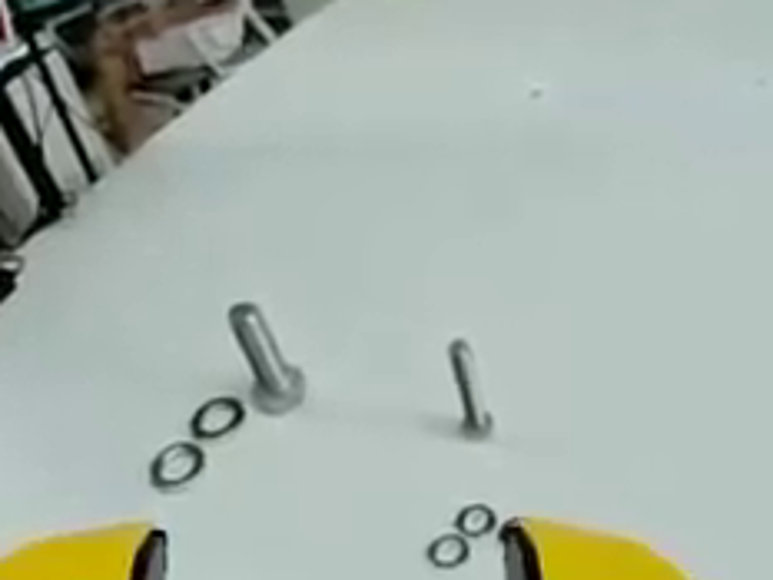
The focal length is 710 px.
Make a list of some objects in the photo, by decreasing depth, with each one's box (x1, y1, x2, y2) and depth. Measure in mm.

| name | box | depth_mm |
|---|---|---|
| silver metal bolt | [229, 302, 305, 414] | 401 |
| metal washer | [149, 441, 206, 494] | 391 |
| silver metal bolt | [448, 338, 494, 441] | 339 |

